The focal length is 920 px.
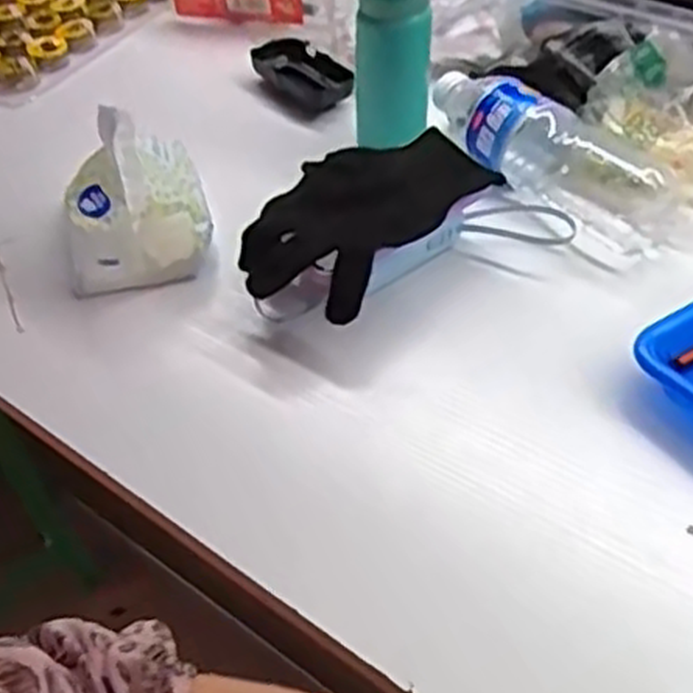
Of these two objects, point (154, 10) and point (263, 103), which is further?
point (154, 10)

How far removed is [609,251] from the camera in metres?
0.663

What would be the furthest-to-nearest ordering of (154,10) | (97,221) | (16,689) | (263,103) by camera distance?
1. (154,10)
2. (263,103)
3. (97,221)
4. (16,689)

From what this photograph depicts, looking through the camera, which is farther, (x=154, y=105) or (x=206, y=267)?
(x=154, y=105)

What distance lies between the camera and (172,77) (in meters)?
0.935

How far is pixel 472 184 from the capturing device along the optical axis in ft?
2.144

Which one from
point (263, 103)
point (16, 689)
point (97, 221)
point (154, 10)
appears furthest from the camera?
point (154, 10)

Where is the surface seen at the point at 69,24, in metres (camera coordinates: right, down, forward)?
(-0.293, -0.338, 0.977)

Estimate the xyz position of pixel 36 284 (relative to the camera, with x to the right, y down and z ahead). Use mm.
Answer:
(-226, -45, 658)

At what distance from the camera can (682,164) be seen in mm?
679

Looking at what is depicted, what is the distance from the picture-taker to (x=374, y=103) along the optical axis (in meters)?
0.787

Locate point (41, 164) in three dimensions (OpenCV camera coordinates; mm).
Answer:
(-335, -199, 1003)

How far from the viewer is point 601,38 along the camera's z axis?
78.0 cm

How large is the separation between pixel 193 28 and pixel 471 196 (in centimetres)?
46.7

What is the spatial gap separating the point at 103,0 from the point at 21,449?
52.4 cm

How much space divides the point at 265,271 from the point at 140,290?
0.362 ft

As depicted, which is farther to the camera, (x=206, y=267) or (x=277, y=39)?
(x=277, y=39)

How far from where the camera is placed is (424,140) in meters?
0.686

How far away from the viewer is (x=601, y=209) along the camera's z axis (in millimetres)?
703

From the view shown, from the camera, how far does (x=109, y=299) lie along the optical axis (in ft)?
2.132

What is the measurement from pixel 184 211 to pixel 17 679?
42.2cm

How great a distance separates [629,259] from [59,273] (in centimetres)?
39.8

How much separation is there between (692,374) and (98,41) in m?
0.701
